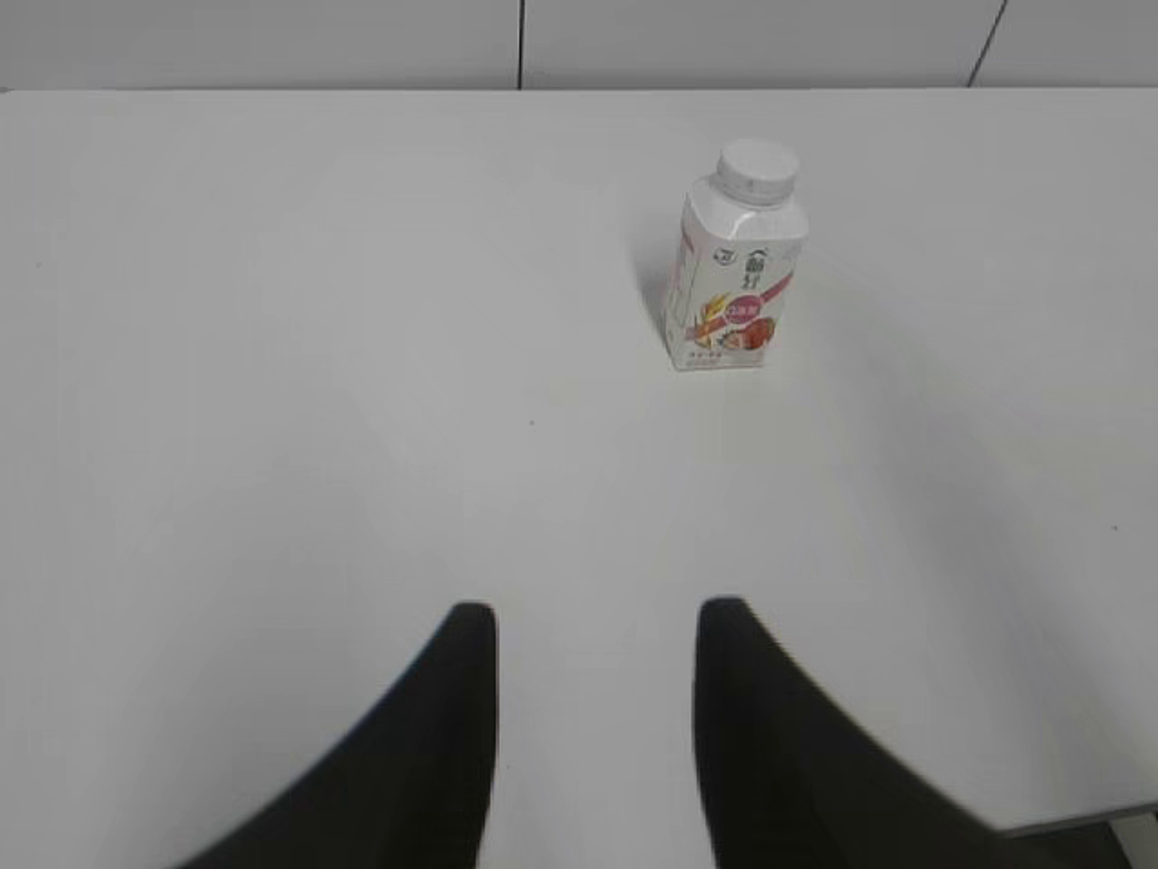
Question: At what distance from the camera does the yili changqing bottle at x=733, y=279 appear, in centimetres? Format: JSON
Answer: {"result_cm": 42.7}

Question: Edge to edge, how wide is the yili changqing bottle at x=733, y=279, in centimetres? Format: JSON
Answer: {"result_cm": 5.7}

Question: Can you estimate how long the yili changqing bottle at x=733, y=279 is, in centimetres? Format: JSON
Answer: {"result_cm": 11.8}

